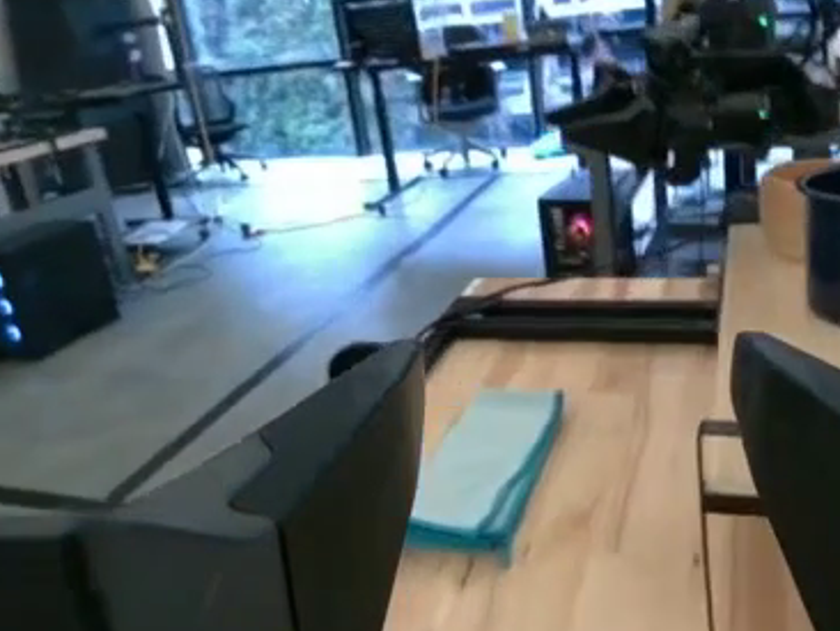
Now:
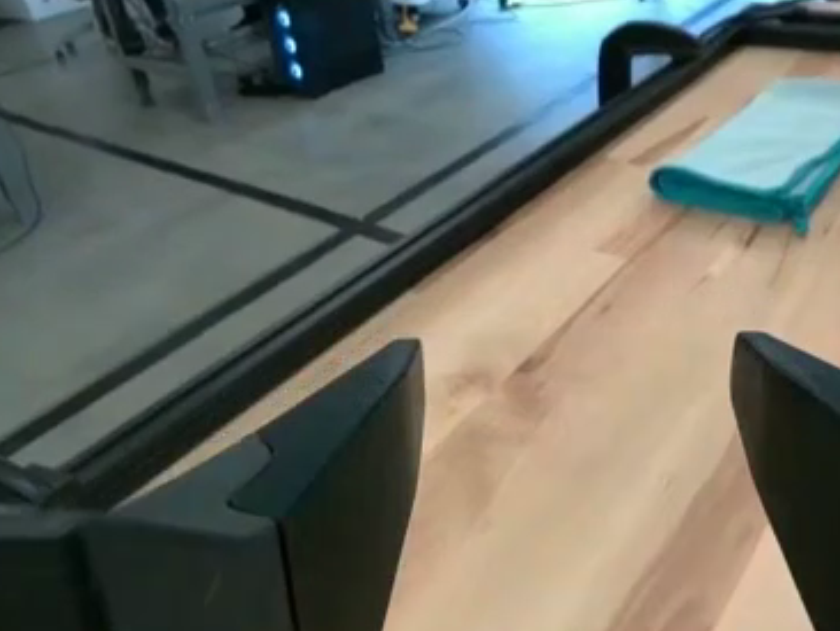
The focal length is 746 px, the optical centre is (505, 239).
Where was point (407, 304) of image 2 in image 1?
out of view
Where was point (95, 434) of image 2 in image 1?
out of view
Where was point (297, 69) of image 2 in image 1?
[14, 332]
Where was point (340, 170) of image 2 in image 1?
[75, 444]
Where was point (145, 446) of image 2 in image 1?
out of view
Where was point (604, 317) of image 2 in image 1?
out of view
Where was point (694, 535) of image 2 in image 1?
out of view
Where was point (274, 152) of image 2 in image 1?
out of view
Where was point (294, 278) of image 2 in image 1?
hidden
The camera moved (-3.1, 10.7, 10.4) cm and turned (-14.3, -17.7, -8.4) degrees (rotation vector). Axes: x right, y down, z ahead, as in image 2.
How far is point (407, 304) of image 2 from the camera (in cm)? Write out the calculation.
In image 1: out of view, so can't triangulate
Depth by eye ≈ 41.4 cm
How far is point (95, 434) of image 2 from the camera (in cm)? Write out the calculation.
In image 1: out of view, so can't triangulate
Depth by eye ≈ 158.6 cm
